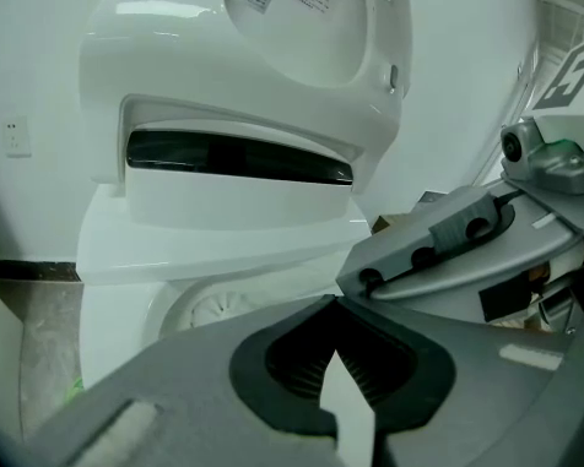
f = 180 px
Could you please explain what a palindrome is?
A palindrome is a word or phrase that reads the same forwards and backwards, such as "level".
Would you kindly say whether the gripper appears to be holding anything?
The gripper does not appear to be clearly holding any object.
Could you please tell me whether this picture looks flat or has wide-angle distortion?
Wide-angle distortion
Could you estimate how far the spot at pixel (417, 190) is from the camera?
Roughly 896mm.
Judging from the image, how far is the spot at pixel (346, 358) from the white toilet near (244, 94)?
About 222mm.
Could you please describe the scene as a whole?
The view looks past a grey gripper with a black opening toward a glossy white toilet with its lid raised and a dark panel at the back. Pale walls surround it, with a wall outlet on the left and a grey floor below. Another grey mechanical part, with what looks like a small camera, is on the right.
